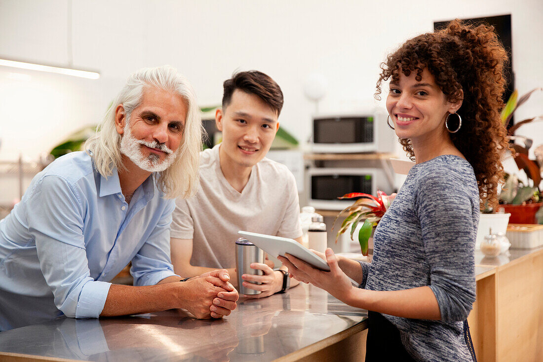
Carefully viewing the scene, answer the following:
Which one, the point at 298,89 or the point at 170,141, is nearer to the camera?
the point at 170,141

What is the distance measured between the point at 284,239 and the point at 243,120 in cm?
98

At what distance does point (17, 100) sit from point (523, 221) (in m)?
4.28

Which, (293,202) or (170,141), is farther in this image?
(293,202)

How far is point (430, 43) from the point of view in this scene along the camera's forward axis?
3.51 ft

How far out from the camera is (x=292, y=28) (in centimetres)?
473

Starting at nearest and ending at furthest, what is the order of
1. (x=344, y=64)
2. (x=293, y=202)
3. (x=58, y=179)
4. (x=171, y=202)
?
(x=58, y=179)
(x=171, y=202)
(x=293, y=202)
(x=344, y=64)

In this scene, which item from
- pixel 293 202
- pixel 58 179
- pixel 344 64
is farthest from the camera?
pixel 344 64

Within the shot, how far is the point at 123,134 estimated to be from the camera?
143cm

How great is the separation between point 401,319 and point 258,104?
3.39 feet

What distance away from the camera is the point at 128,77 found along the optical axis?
1.50 m

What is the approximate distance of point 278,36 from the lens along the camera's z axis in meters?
4.80

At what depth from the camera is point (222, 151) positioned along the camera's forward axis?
6.44 feet

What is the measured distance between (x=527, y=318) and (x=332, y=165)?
2.46 meters

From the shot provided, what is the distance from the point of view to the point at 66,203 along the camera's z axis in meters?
1.23

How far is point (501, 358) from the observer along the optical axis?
1799mm

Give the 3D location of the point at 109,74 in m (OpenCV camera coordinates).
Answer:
(-1.68, -1.10, 5.26)

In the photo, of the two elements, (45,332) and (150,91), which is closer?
(45,332)

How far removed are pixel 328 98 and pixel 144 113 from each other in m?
3.34

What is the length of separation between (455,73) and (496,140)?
20cm

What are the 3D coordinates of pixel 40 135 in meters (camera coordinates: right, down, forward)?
(-2.19, -0.44, 4.82)

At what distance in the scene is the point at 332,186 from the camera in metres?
4.14

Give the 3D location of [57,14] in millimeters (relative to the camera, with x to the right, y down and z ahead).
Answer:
(-2082, -1620, 4926)
